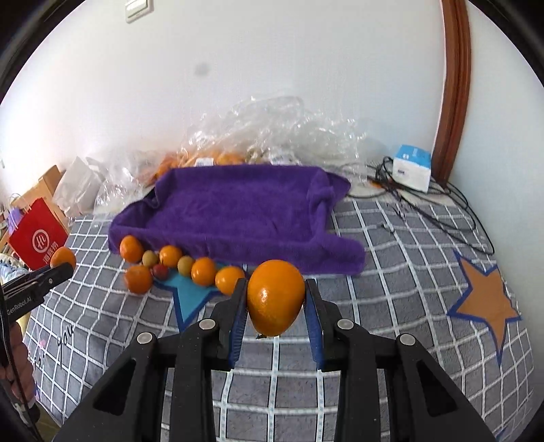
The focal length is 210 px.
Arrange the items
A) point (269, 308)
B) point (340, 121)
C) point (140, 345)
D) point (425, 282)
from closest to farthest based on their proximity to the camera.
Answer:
point (140, 345) < point (269, 308) < point (425, 282) < point (340, 121)

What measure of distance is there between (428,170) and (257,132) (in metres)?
0.39

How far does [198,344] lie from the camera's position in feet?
0.20

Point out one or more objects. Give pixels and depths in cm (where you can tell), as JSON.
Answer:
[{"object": "orange star", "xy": [482, 299]}, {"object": "blue star", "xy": [190, 299], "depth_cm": 22.9}, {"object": "white-blue box", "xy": [411, 167], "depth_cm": 35.9}, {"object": "grey checked cloth", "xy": [390, 272], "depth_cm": 23.2}, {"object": "purple towel-lined tray", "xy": [237, 211], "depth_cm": 34.2}]

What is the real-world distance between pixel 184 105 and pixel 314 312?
57.2 cm

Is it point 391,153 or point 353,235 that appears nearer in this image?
point 353,235

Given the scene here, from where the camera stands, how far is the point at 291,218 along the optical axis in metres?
0.32

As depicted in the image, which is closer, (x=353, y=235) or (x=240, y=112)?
(x=353, y=235)

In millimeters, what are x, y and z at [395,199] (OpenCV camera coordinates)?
(233, -62, 357)

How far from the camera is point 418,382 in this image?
4.0 cm

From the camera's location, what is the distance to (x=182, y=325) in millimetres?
201

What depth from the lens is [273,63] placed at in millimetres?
371

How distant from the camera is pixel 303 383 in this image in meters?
0.15

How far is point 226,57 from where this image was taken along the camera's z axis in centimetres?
36.0

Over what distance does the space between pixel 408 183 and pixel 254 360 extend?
1.437 feet

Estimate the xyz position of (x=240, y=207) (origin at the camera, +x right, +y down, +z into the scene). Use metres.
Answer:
(-0.060, -0.039, 0.349)

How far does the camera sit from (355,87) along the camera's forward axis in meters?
0.39

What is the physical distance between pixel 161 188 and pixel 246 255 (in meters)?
0.26
